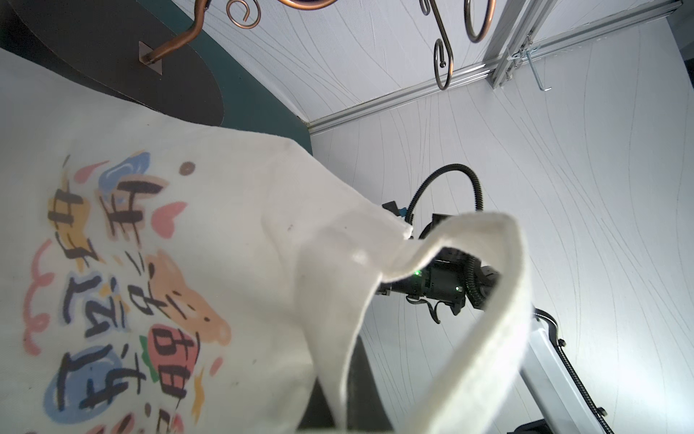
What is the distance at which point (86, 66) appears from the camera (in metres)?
0.205

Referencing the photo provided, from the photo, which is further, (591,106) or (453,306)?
(591,106)

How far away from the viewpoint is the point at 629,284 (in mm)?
553

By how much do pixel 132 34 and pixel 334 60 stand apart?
39.9cm

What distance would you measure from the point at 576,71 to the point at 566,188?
0.288 m

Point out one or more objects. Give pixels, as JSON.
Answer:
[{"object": "looping handle", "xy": [499, 300]}]

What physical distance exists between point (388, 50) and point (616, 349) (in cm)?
82.3

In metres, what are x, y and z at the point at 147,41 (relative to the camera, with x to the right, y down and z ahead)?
(-0.212, -0.173, 0.262)

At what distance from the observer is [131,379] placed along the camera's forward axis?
149 mm

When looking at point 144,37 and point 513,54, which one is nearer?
point 144,37

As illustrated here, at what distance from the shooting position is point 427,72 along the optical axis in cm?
66.1

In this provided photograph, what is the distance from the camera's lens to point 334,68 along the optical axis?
0.586 metres

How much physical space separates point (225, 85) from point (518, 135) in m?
0.706

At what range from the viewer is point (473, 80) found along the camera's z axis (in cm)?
68.8

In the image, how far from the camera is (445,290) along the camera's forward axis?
0.335 metres

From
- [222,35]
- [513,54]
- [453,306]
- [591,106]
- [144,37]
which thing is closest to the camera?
[144,37]

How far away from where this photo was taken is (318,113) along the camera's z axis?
2.471 ft

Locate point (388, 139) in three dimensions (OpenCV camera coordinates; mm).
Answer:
(138, -209, 750)
